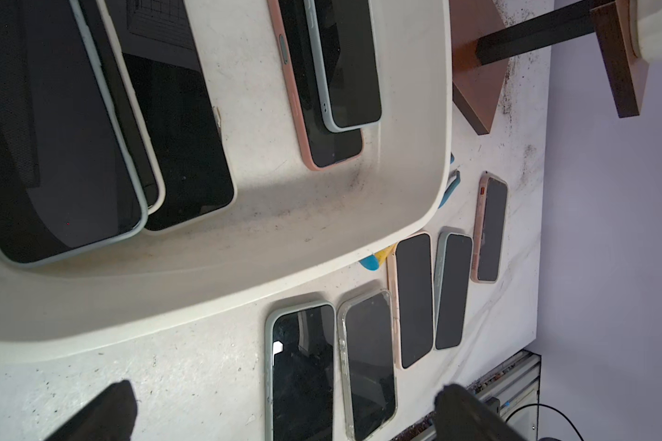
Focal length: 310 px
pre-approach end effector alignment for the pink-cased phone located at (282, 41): 5 millimeters left, 97 millimeters up
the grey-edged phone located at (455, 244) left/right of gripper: Right
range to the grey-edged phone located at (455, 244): 434 millimeters
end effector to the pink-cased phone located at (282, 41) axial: 236 millimeters
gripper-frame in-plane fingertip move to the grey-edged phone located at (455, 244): 232 millimeters right, 132 millimeters down
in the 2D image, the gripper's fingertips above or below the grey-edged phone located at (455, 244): Below
